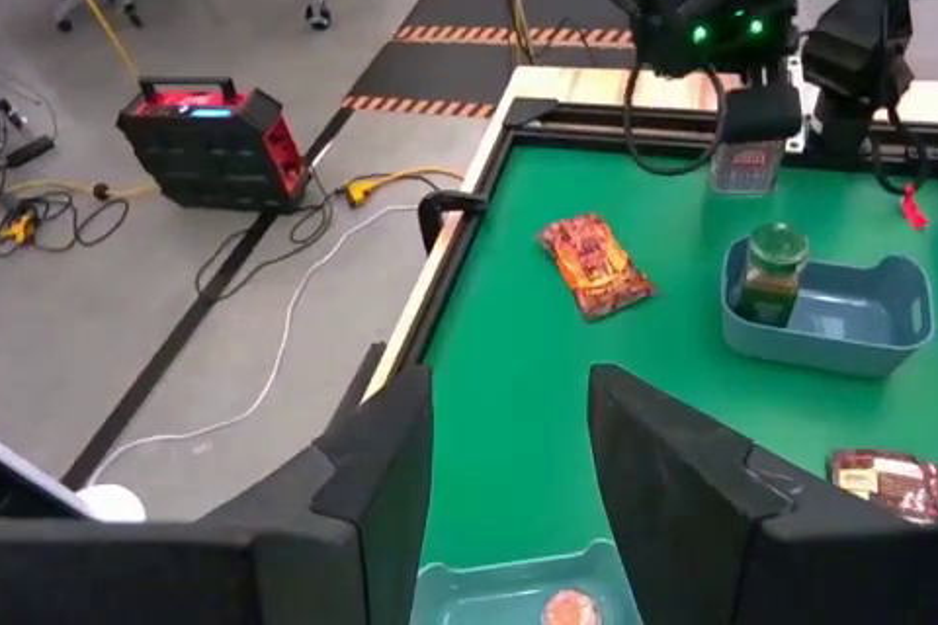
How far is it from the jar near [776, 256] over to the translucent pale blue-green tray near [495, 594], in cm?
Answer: 33.3 cm
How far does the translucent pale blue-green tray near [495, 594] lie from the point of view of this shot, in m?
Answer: 0.459 m
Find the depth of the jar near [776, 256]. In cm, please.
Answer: 49.1 cm
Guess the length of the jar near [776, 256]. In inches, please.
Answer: 3.4 in
